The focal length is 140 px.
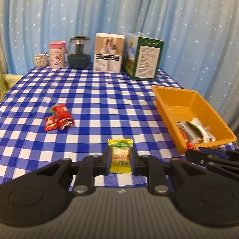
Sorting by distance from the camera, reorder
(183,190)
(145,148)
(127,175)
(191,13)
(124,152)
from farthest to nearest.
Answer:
(191,13)
(145,148)
(127,175)
(124,152)
(183,190)

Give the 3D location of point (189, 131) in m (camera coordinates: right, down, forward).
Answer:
(0.198, 0.035, 0.351)

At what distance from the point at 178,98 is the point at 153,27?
1.753 ft

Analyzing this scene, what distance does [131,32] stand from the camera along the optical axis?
70.4 centimetres

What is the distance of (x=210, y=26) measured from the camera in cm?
61.3

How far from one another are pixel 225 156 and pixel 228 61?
101.6 cm

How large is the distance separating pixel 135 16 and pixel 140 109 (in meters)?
0.620

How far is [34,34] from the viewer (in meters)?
0.757

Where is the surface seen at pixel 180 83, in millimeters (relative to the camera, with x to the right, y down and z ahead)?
(461, -269, 946)

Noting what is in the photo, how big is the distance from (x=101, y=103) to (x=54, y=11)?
84.1 cm

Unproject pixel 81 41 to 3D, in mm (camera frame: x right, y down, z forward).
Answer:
(-187, -380, 572)

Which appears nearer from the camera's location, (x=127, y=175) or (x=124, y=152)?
(x=124, y=152)

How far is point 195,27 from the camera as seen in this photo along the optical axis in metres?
0.648

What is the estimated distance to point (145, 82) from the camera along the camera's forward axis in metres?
0.607

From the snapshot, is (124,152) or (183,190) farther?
(124,152)

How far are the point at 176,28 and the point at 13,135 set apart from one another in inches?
39.31

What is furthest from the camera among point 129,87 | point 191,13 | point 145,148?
point 191,13

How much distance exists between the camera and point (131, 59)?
1.876 feet

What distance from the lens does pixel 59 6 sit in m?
0.633

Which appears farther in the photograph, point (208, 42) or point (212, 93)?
point (212, 93)

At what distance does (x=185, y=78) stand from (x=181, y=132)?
2.470 feet

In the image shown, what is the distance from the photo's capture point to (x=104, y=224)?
0.040 metres

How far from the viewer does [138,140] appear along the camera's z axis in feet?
1.111
